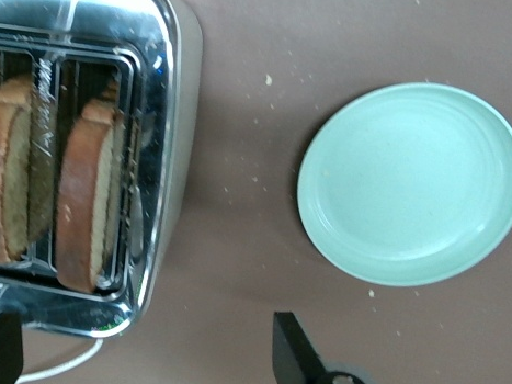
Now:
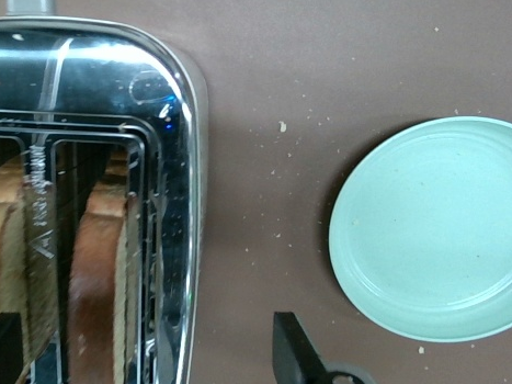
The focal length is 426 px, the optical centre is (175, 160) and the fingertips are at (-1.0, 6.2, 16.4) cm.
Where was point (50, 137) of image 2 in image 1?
[57, 55]
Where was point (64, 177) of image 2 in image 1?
[66, 93]
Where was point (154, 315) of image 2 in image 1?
[130, 213]
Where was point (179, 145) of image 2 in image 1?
[162, 70]
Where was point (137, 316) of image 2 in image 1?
[117, 212]
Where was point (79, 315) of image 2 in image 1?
[67, 191]
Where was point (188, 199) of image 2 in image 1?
[165, 116]
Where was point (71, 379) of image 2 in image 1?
[57, 243]
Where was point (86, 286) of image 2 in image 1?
[74, 170]
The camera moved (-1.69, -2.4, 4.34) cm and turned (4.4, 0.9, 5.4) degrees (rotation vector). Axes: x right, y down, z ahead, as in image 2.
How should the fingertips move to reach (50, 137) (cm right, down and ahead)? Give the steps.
Same point in image 1: (57, 55)
Lens distortion: small
Corrected for the turn = (57, 55) rotated by (-4.4, -0.9, -5.4) degrees = (44, 100)
Parallax in y = 100 − 137 = -37 px
Pixels from centre = 100 − 160 = -60 px
Depth = (focal length × move down − pixels from centre × move ahead) ÷ parallax = (426 × (-2.4) − (-60) × 4.34) ÷ (-37) = (-1022.4 − (-260.4)) ÷ (-37) = -762 ÷ (-37) = 20.6 cm
Right of the camera = (x − centre x) × depth ÷ focal length = (50 − 175) × 20.6 ÷ 426 = -6.0 cm
Down from the camera = (y − centre y) × depth ÷ focal length = (137 − 160) × 20.6 ÷ 426 = -1.1 cm
Offset = (right, down, depth) − fingertips = (-6.0, -1.1, 20.6) − (-1.0, 6.2, 16.4) = (-5.0, -7.3, 4.2) cm
Between the fingers? no
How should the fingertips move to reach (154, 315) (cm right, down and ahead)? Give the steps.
Same point in image 1: (130, 213)
Lens distortion: small
Corrected for the turn = (130, 213) rotated by (-4.4, -0.9, -5.4) degrees = (129, 251)
Parallax in y = 251 − 315 = -64 px
Pixels from centre = 251 − 160 = 91 px
Depth = (focal length × move down − pixels from centre × move ahead) ÷ parallax = (426 × (-2.4) − 91 × 4.34) ÷ (-64) = (-1022.4 − 394.94) ÷ (-64) = -1417.34 ÷ (-64) = 22.1 cm
Right of the camera = (x − centre x) × depth ÷ focal length = (154 − 175) × 22.1 ÷ 426 = -1.1 cm
Down from the camera = (y − centre y) × depth ÷ focal length = (315 − 160) × 22.1 ÷ 426 = 8.0 cm
Offset = (right, down, depth) − fingertips = (-1.1, 8.0, 22.1) − (-1.0, 6.2, 16.4) = (-0.1, 1.8, 5.7) cm
Between the fingers? no
